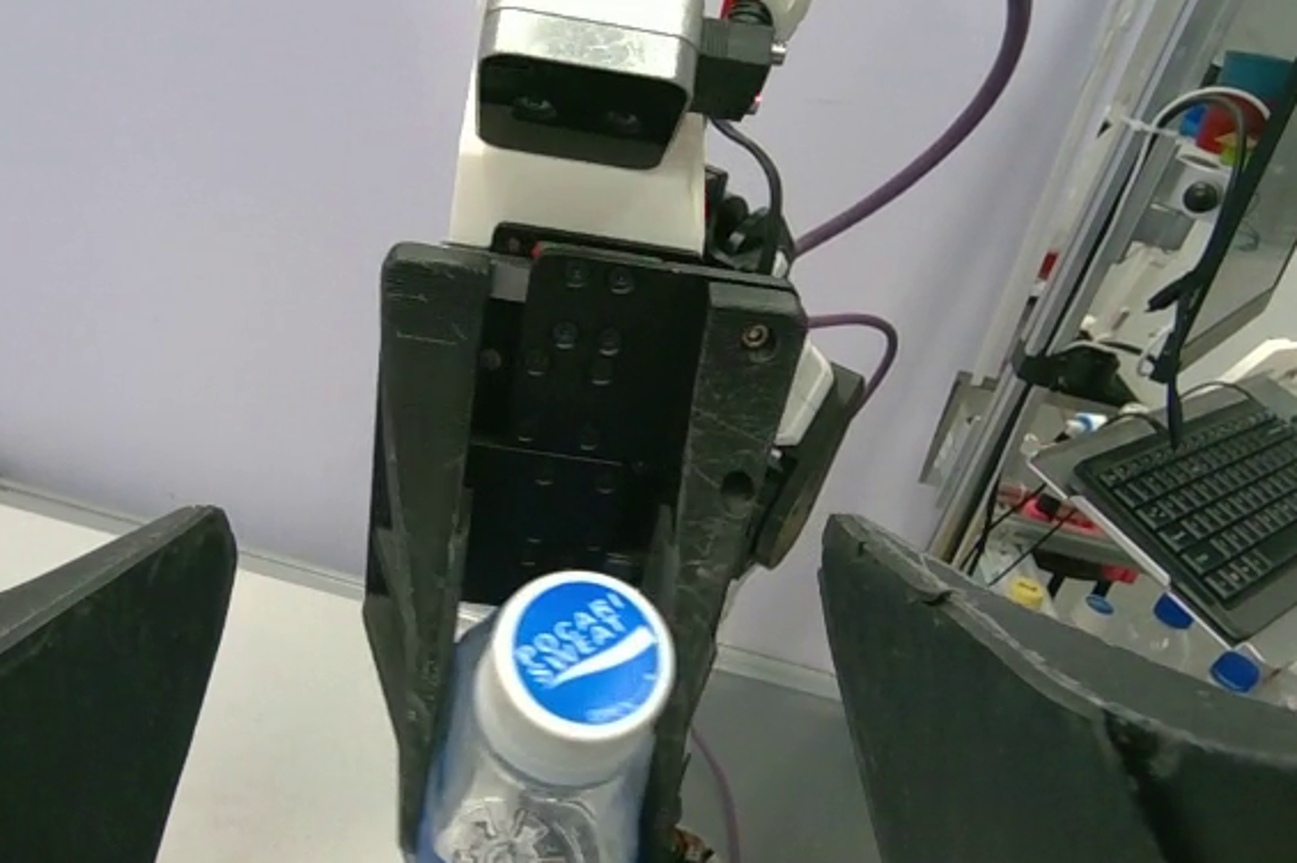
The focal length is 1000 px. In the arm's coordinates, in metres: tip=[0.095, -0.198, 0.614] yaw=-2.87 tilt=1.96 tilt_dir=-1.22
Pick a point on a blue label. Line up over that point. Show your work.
Blue label: pixel (586, 639)
Where the gripper would land: (485, 687)
Offset right in the image ≈ 0.014 m
Offset up in the image ≈ 0.003 m
Image right, in the arm's axes = (cos(yaw), sin(yaw)) = (cos(-2.87), sin(-2.87)) = (-0.963, -0.268)
Image up, in the arm's axes = (-sin(yaw), cos(yaw)) = (0.268, -0.963)
Move = offset right × image right + offset up × image up = 0.014 × (-0.963, -0.268) + 0.003 × (0.268, -0.963) = (-0.013, -0.007) m
Goal = tip + move = (0.095, -0.198) + (-0.013, -0.007) = (0.082, -0.205) m
Distance to move = √((-0.013)² + (-0.007)²) = 0.015 m
Lined up before the move (within 0.02 m)? 0.015 < 0.02, so yes
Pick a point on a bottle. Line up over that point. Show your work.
Bottle: pixel (524, 850)
Where the gripper would land: (485, 687)
Offset right in the image ≈ 0.012 m
Offset up in the image ≈ -0.005 m
Image right, in the arm's axes = (cos(yaw), sin(yaw)) = (cos(-2.87), sin(-2.87)) = (-0.963, -0.268)
Image up, in the arm's axes = (-sin(yaw), cos(yaw)) = (0.268, -0.963)
Move = offset right × image right + offset up × image up = 0.012 × (-0.963, -0.268) + (-0.005) × (0.268, -0.963) = (-0.013, 0.002) m
Goal = tip + move = (0.095, -0.198) + (-0.013, 0.002) = (0.082, -0.196) m
Distance to move = √((-0.013)² + 0.002²) = 0.013 m
Lined up before the move (within 0.02 m)? 0.013 < 0.02, so yes
